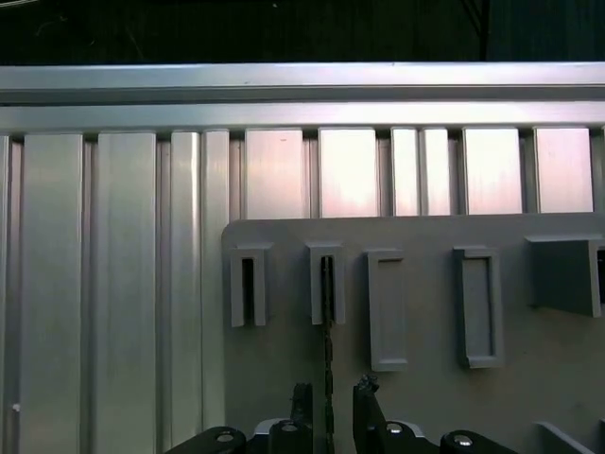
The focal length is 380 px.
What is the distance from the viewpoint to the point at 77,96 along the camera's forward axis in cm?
20.1

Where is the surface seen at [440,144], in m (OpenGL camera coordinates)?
(0.076, 0.048, -0.203)

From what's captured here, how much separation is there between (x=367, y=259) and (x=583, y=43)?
130.3 cm

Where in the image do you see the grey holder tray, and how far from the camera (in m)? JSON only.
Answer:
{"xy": [426, 397], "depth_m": 0.191}

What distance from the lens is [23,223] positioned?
0.644 ft

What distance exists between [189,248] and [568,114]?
220mm

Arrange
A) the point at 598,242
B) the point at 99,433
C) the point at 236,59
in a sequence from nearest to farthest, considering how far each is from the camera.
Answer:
the point at 598,242, the point at 99,433, the point at 236,59

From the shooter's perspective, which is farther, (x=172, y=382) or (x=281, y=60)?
(x=281, y=60)

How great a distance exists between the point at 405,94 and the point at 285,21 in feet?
3.195

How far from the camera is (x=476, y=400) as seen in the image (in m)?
0.191

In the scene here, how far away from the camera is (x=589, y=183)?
20.4cm

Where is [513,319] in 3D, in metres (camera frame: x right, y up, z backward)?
(0.111, -0.045, -0.193)

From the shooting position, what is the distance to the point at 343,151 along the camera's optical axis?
201 mm

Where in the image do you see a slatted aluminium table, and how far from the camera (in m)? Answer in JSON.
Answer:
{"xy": [112, 284], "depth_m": 0.195}

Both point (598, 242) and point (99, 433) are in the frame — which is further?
point (99, 433)

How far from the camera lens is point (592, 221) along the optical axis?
0.653ft

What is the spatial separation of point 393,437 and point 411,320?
89 millimetres

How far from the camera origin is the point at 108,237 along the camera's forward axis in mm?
197

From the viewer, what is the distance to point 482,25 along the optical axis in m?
0.914
